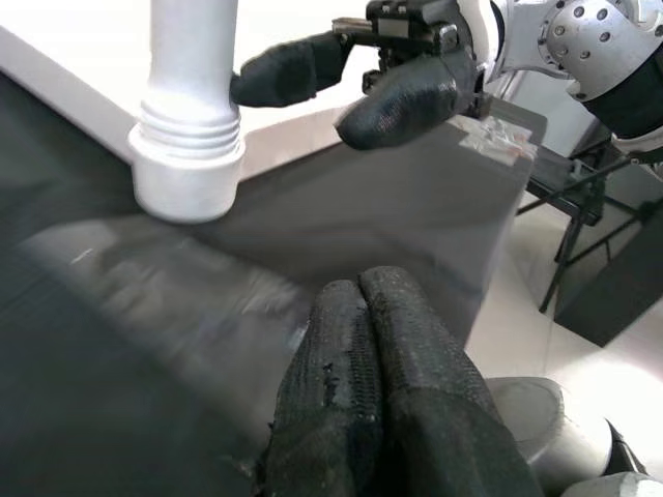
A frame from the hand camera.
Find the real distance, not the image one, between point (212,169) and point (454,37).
13.9 centimeters
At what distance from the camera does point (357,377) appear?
6.1 centimeters
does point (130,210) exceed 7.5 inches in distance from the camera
yes
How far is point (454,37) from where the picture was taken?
19.4 centimeters
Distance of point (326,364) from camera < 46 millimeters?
no
